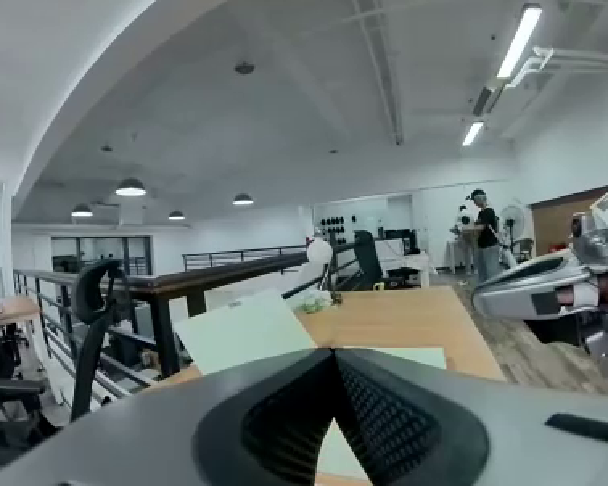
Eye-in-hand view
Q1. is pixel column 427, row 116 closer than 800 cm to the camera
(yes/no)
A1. yes

